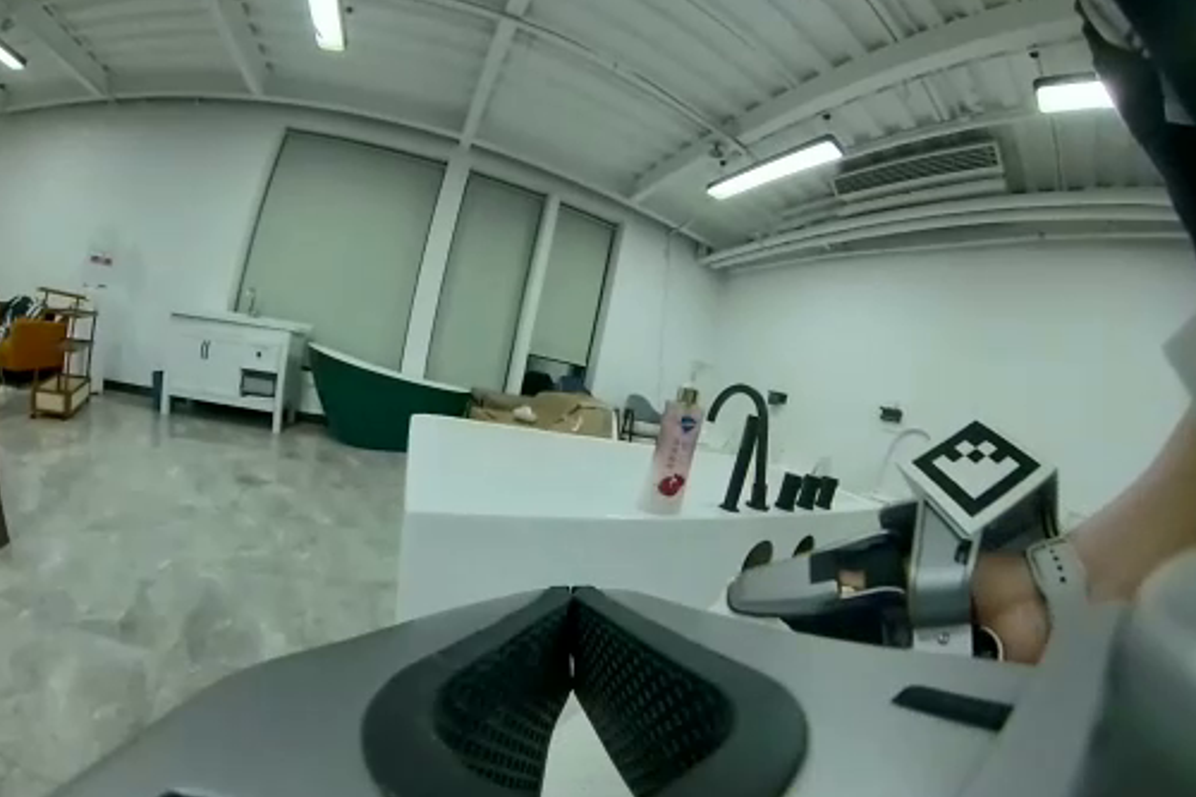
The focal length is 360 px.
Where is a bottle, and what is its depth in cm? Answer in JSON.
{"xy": [680, 420], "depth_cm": 55.5}
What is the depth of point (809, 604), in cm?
16.9
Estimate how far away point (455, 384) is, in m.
3.386
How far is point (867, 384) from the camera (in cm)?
254.3
